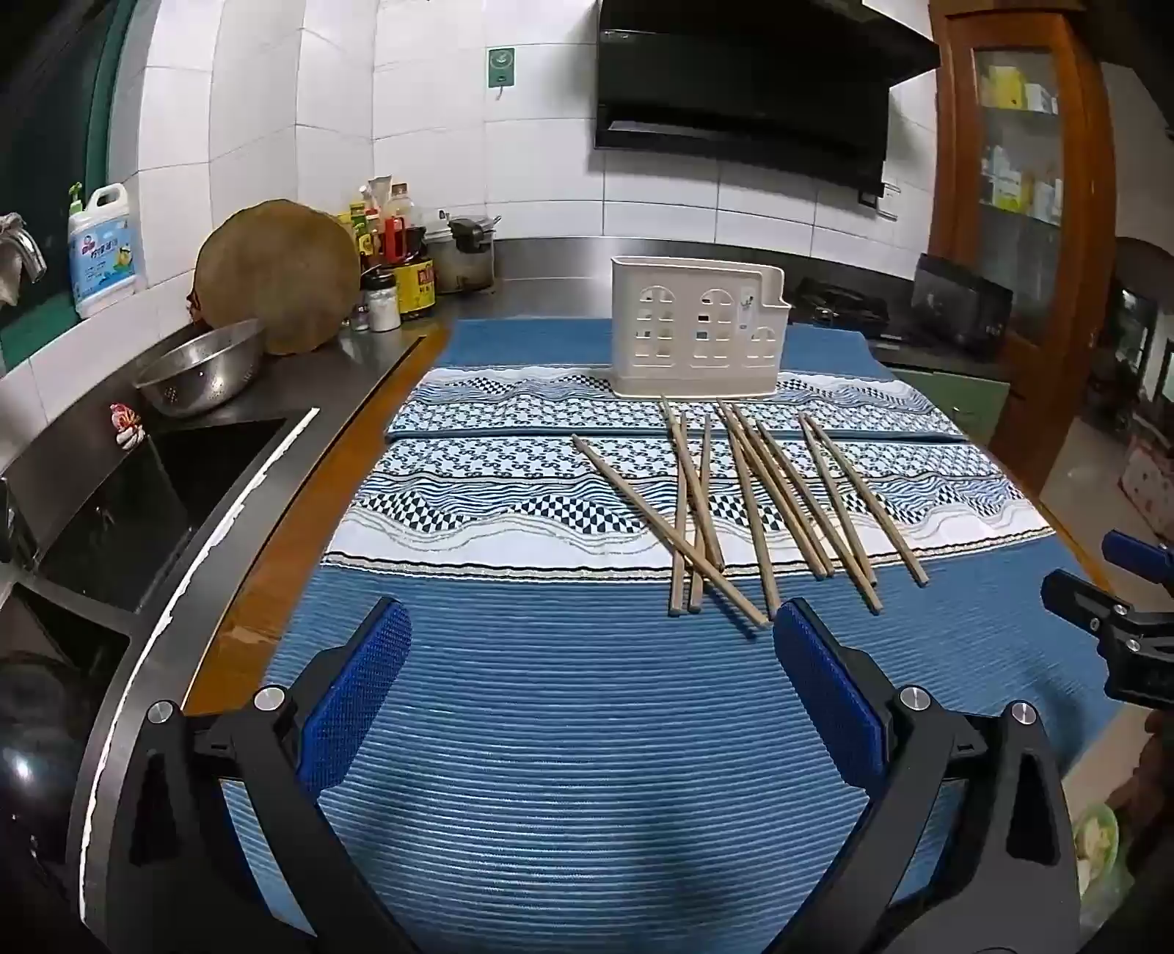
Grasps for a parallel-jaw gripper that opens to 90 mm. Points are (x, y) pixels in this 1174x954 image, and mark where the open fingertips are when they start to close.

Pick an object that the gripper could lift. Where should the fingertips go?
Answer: [[603, 494], [706, 476]]

